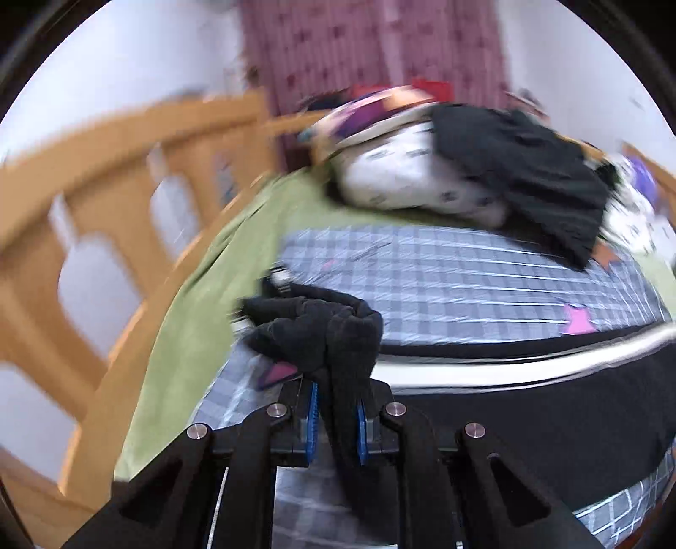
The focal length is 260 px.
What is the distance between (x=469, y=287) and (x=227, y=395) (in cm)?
40.1

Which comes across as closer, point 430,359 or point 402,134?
point 430,359

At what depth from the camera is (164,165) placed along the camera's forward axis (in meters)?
0.39

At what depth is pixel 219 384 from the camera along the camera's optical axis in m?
0.30

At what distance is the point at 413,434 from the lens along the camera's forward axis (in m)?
0.06

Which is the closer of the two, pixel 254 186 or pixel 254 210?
pixel 254 210

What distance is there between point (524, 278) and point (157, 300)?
0.68 m

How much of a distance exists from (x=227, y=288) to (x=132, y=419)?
0.29 m

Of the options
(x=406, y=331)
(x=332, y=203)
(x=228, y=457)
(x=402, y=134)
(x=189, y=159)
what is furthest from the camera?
(x=332, y=203)

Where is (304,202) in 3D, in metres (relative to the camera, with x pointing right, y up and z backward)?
(-0.087, 0.266, -0.729)

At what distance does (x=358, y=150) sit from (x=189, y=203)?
16.84 inches

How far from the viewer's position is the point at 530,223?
0.50 meters

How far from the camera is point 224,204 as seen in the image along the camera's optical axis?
2.130ft

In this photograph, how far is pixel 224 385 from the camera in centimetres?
30.5

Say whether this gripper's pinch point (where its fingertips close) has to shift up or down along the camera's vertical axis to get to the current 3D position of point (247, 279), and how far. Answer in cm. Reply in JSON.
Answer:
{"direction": "up", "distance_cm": 6.1}

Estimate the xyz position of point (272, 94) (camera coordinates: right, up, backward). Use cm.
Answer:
(-52.4, 170.0, -170.9)

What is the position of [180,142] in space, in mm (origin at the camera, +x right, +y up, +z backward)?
(-331, 323, -419)

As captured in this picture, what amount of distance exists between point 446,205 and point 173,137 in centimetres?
61.8

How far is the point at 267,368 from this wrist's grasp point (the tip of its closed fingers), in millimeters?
226

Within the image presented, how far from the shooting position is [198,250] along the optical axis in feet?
1.72

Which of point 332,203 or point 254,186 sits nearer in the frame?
point 332,203

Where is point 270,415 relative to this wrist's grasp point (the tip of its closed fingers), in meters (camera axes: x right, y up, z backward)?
(-0.020, -0.004, 0.056)

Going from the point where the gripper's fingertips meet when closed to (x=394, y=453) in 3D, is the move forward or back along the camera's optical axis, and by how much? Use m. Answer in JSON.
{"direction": "back", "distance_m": 0.068}

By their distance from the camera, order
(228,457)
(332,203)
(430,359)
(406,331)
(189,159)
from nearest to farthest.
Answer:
(228,457) < (430,359) < (406,331) < (189,159) < (332,203)

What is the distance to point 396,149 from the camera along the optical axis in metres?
0.53

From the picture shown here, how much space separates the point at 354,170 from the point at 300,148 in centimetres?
117.8

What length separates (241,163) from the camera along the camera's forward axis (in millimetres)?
737
